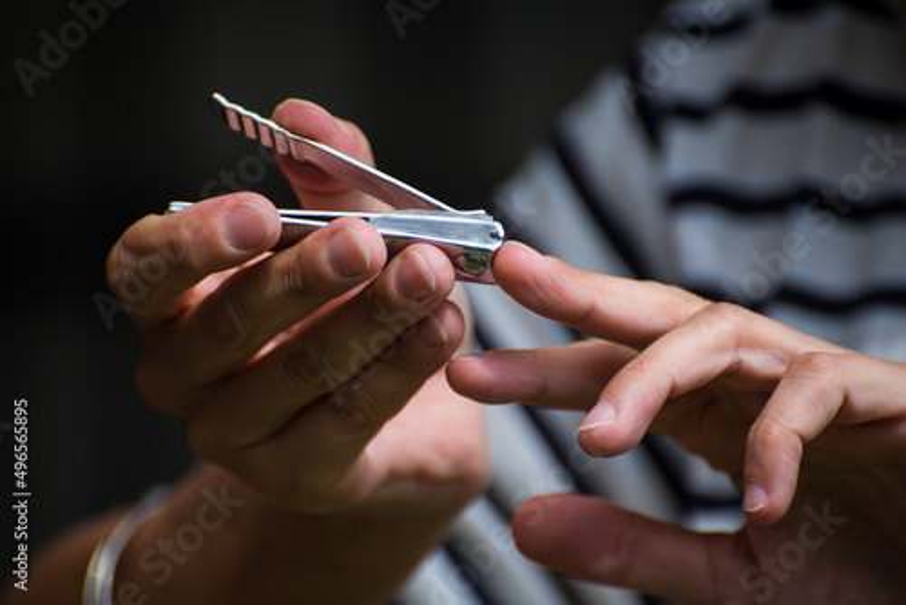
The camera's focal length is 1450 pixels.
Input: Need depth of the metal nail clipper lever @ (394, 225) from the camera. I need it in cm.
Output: 35.7 centimeters.
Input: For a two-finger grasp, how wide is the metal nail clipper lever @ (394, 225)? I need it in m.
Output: 0.012 meters.
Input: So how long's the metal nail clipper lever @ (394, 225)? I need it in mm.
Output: 78 millimeters.
